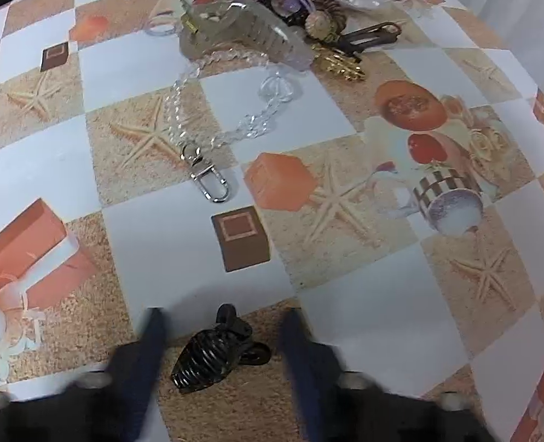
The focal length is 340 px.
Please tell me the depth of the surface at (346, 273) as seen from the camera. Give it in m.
It's about 0.140 m away.
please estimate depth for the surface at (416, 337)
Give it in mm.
Looks like 132 mm.
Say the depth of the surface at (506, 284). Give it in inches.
I'd say 5.8 in.
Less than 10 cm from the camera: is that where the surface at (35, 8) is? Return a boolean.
false
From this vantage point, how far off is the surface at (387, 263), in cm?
Around 14.4 cm.
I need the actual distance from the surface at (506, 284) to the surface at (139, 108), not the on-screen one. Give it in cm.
~21.8 cm
